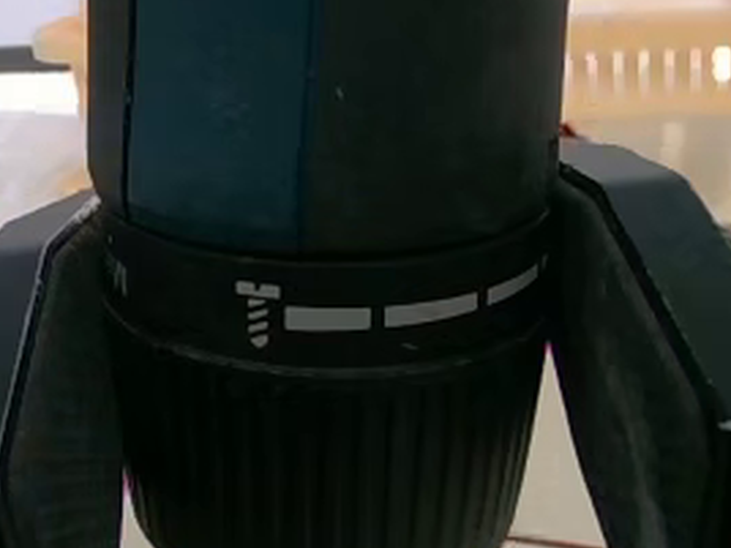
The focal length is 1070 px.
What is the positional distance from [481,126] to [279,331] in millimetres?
21

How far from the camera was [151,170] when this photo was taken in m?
0.078

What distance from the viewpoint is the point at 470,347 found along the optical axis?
3.33 inches

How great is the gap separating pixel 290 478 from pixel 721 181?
458mm

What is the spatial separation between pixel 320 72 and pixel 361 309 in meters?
0.018

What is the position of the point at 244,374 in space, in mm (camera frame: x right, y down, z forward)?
(-9, 8, 82)

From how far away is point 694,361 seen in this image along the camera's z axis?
0.068 meters

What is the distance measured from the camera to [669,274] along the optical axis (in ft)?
0.244

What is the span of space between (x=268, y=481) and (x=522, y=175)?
31 mm

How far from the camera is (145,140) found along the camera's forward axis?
7.8cm

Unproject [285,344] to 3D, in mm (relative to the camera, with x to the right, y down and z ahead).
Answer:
(-6, 5, 80)

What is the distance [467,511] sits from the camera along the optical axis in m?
0.094

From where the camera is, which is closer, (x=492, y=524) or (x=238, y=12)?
(x=238, y=12)

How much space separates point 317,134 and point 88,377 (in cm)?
2.7

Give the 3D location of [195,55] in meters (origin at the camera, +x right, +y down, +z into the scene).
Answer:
(-0.012, -0.015, 0.073)

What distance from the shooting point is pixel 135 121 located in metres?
0.077

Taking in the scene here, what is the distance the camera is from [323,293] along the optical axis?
78 mm

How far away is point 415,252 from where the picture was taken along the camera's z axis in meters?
0.079
